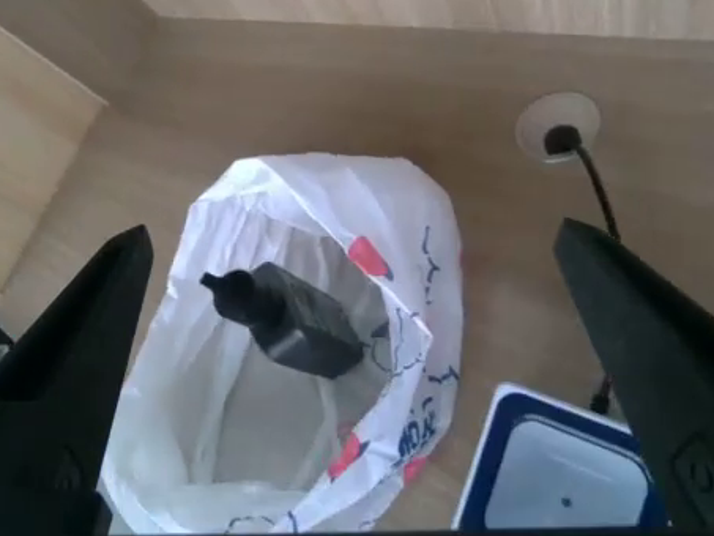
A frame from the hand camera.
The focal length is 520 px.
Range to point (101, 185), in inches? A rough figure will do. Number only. 24
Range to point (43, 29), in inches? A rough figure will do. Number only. 22
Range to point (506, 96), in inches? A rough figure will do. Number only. 17
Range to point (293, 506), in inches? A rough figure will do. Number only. 12
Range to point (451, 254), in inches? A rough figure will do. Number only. 14
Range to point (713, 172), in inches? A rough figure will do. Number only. 13
